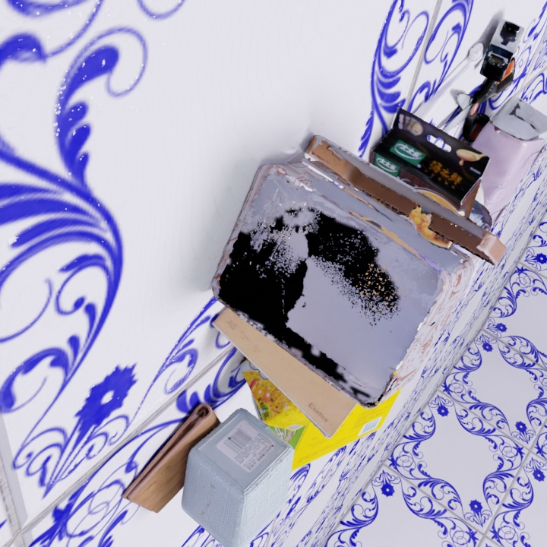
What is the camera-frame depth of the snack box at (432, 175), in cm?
74.8
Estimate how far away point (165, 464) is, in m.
0.70
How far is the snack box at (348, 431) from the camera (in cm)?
99.1
